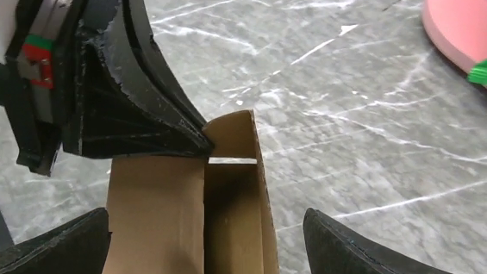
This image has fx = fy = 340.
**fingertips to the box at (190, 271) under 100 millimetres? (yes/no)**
yes

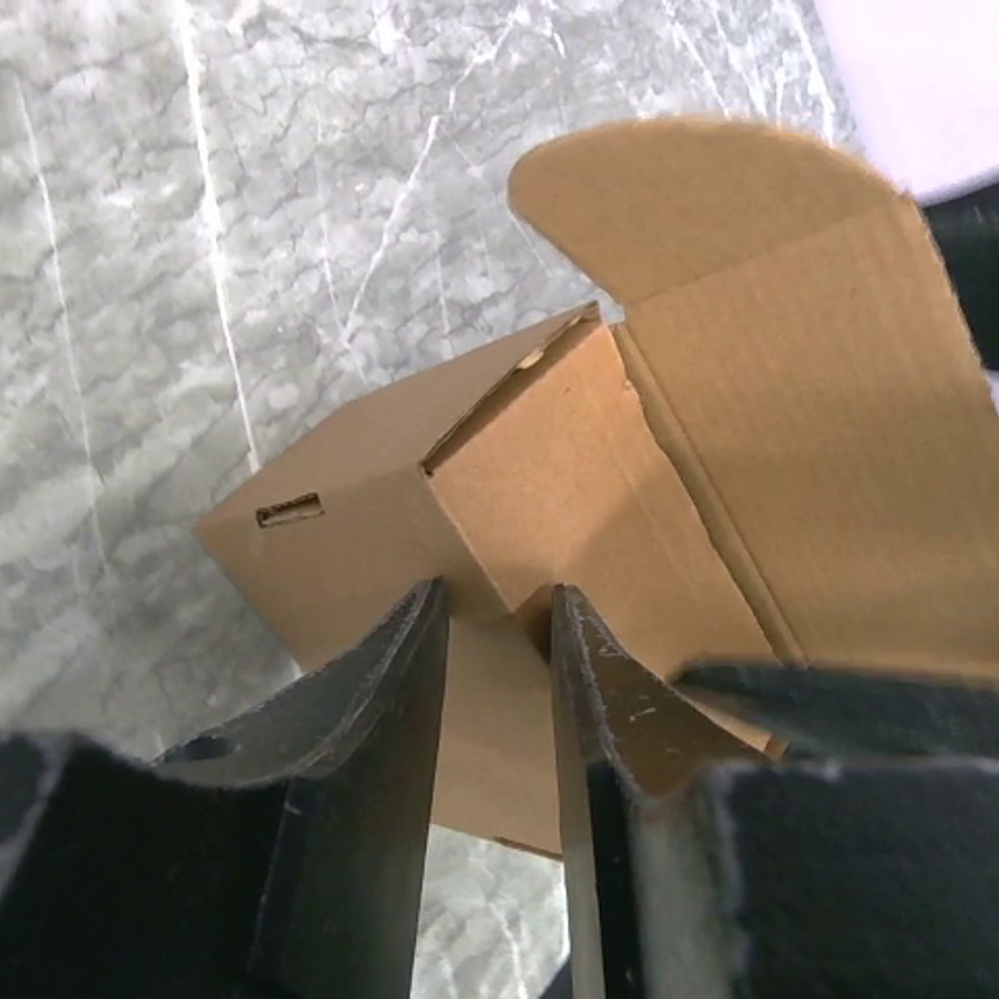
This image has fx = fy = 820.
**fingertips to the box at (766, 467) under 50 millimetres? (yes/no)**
no

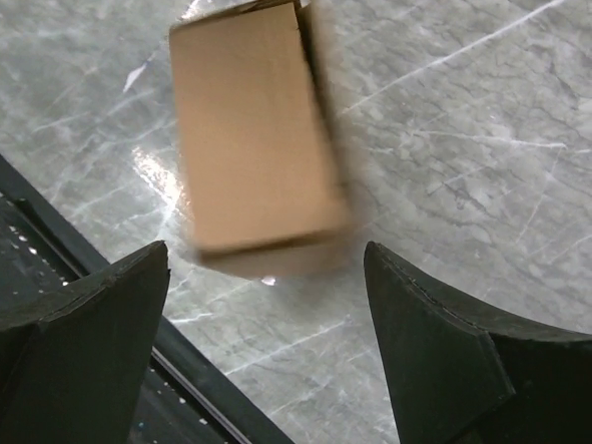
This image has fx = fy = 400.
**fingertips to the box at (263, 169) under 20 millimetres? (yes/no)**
no

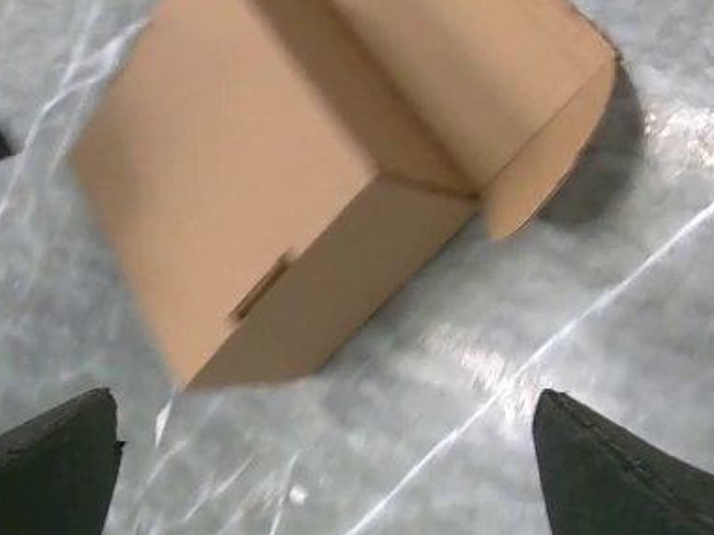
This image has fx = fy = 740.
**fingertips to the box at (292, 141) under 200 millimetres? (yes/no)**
yes

